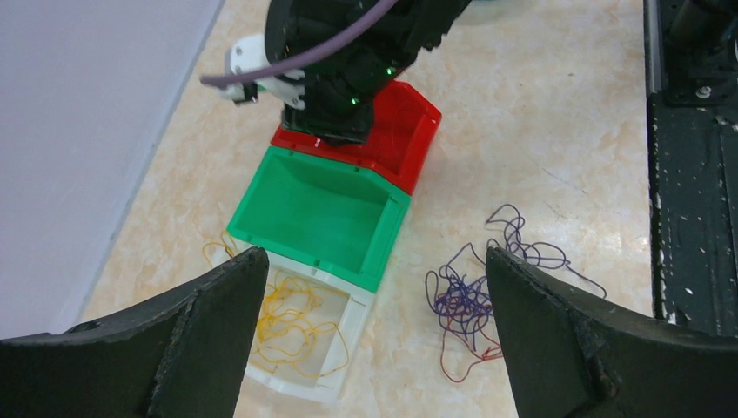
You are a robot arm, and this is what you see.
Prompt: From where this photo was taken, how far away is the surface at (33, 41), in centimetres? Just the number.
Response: 47.2

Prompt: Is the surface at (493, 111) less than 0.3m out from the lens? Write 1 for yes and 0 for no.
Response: 0

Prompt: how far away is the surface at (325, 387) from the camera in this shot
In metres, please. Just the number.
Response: 0.378

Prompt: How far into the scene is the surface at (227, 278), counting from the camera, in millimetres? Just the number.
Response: 111

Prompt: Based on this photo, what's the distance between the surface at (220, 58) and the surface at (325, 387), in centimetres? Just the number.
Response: 58.0

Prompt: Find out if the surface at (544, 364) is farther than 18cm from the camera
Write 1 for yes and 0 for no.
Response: 0

